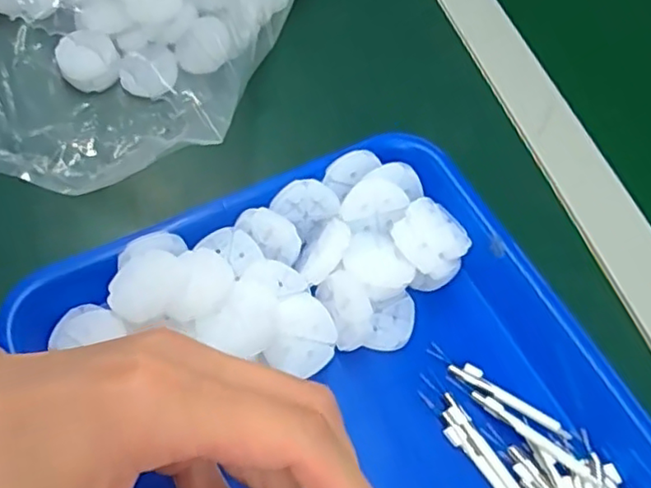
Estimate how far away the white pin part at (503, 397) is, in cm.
28.8
